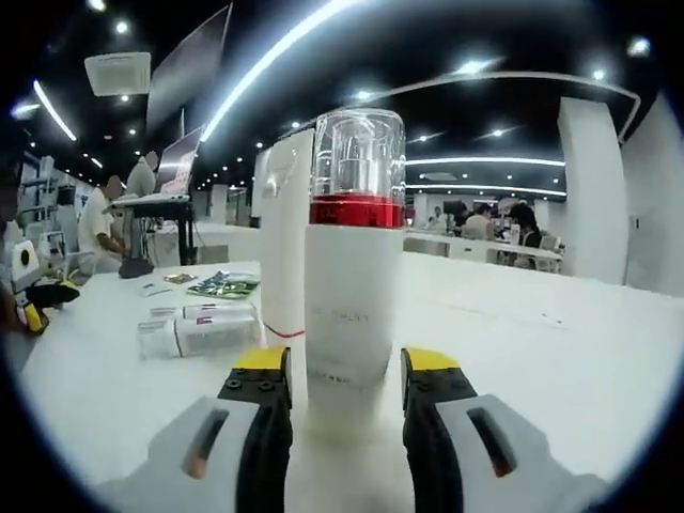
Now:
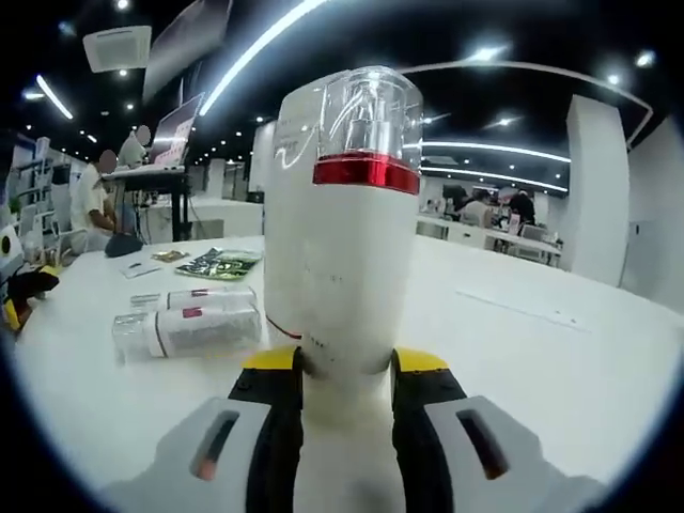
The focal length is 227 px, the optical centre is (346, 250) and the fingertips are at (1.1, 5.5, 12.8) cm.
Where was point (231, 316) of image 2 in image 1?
[236, 324]
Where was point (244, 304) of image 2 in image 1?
[246, 314]
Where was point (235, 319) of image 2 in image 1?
[240, 325]
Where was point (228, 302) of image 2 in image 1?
[233, 313]
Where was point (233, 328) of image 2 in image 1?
[238, 333]
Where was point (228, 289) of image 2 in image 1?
[233, 304]
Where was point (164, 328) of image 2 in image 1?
[181, 332]
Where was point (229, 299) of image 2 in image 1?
[234, 311]
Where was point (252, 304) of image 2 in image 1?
[253, 315]
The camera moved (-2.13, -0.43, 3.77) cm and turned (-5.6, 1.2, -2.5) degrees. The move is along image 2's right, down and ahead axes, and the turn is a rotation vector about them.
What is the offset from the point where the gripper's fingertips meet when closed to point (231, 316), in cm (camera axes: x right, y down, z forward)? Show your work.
Same point in image 1: (236, 324)
Lens distortion: too large to triangulate
Depth ≈ 14.3 cm
Right of the camera ≈ -8.3 cm
Down from the camera ≈ 4.8 cm
From the fingertips = (right, down, depth) - fingertips = (-8.3, 4.8, 14.3) - (1.1, 5.5, 12.8) = (-9.4, -0.7, 1.5) cm
Would the fingertips close on that exact spot? no
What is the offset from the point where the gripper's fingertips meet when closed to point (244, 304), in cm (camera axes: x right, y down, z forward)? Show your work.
Same point in image 1: (246, 314)
Lens distortion: too large to triangulate
Depth ≈ 16.1 cm
Right of the camera ≈ -8.0 cm
Down from the camera ≈ 4.2 cm
From the fingertips = (right, down, depth) - fingertips = (-8.0, 4.2, 16.1) - (1.1, 5.5, 12.8) = (-9.1, -1.3, 3.3) cm
Would the fingertips close on that exact spot? no
